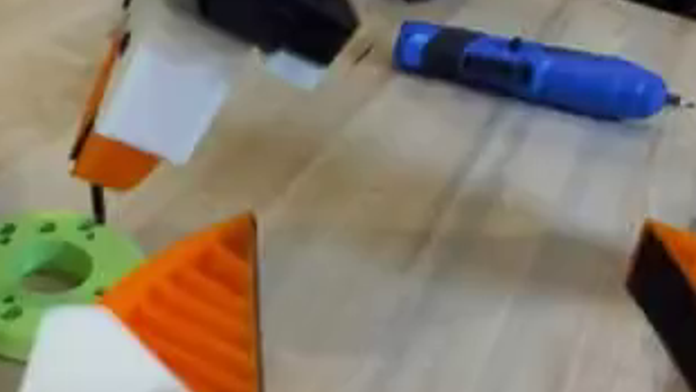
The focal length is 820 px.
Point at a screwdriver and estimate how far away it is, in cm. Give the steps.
Pixel: (593, 84)
Endpoints: (533, 100), (543, 45)
Size in the image = √((543 − 533)² + (100 − 45)²) = 56 px
True size ≈ 4.2 cm
Distance from the camera = focal length × true size ÷ size in the image = 820 × 4.2 ÷ 56 = 61.5 cm
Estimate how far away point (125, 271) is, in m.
0.387
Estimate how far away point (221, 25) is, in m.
0.242
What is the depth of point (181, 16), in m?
0.245
